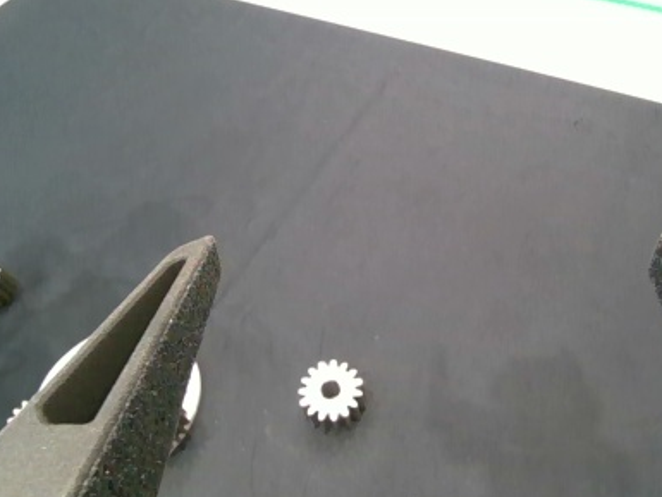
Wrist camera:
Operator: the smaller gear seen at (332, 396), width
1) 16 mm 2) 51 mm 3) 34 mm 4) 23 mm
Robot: 2)
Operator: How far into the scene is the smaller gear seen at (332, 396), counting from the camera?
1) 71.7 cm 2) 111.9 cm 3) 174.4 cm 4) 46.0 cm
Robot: 4)
